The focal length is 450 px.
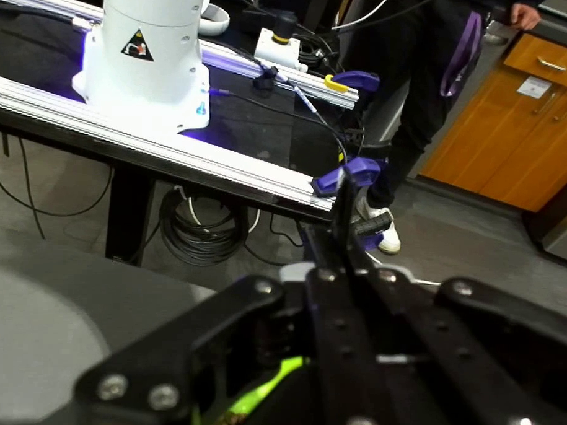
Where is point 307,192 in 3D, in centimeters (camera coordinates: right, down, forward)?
(2.9, -2.4, 57.0)

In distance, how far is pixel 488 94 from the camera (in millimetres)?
2012

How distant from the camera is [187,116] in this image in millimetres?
594

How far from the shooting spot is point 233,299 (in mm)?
113

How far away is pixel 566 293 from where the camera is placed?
2228mm

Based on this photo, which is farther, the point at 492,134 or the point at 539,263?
the point at 539,263

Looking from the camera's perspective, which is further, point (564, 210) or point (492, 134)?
point (564, 210)

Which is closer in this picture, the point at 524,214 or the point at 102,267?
the point at 102,267

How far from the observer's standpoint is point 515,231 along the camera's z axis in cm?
245.8

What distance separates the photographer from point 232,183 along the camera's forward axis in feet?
1.876

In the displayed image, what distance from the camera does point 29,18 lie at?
2.190 feet

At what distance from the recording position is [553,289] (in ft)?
7.276

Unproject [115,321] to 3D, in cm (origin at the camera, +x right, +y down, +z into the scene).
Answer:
(-11.6, 7.5, 30.6)

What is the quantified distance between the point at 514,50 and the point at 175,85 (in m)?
1.738

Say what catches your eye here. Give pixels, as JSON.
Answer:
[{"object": "bowl", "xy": [260, 389]}, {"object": "handle", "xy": [357, 175]}]

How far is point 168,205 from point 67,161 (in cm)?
107.2

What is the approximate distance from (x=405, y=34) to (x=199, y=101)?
116.1cm

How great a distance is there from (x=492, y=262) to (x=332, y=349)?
2337 millimetres
